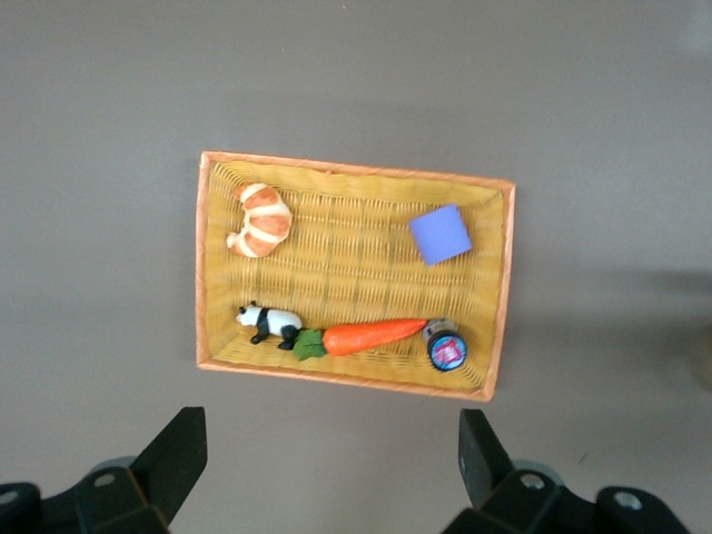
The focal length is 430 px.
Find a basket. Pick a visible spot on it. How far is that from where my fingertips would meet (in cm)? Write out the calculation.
Where the fingertips would meet: at (332, 434), depth ≈ 16.4 cm
Basket: at (347, 266), depth ≈ 61.0 cm
Forward = object depth − fingertip depth = 61.0 − 16.4 = 44.6 cm
Right of the fingertips ≈ -0.6 cm
Down from the fingertips ≈ -7.0 cm
Straight-line distance = √(forward² + right² + down²) = √(44.6² + (-0.6)² + (-7.0)²) = 45.1 cm
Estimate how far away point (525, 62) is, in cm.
57.1
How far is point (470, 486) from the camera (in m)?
0.136
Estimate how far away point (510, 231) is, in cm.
53.5
